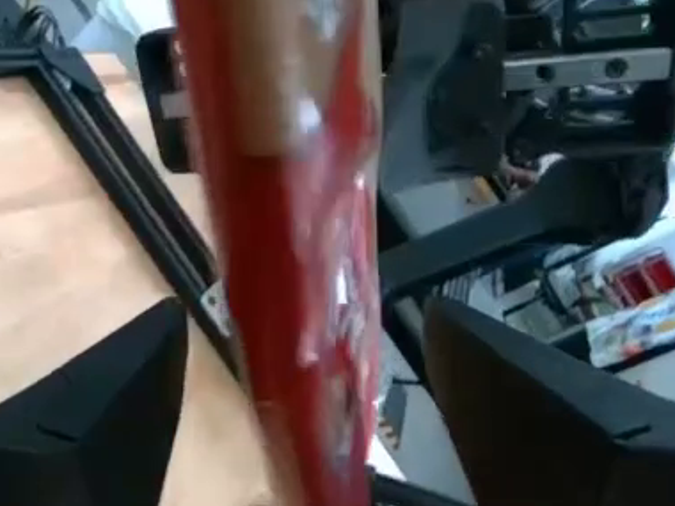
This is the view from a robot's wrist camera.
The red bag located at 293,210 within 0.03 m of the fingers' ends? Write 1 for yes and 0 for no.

0

